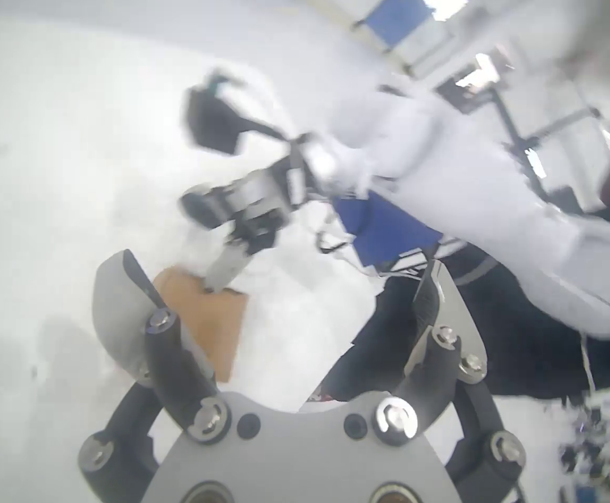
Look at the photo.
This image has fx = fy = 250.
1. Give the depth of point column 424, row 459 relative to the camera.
53 millimetres.
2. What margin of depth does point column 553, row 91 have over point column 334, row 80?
1720 millimetres.
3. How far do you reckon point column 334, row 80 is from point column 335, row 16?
1653 millimetres.
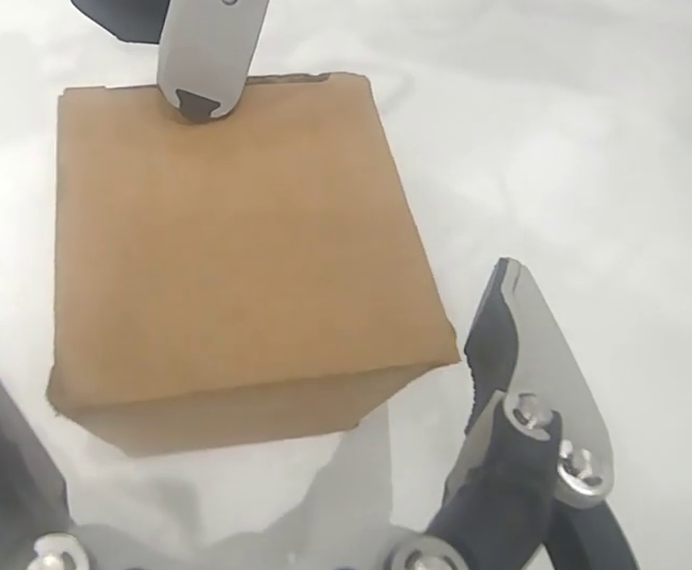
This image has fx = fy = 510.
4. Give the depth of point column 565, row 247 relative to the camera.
235 millimetres.
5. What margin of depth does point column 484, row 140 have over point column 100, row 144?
139 millimetres.
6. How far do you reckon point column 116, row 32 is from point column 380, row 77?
127 millimetres.
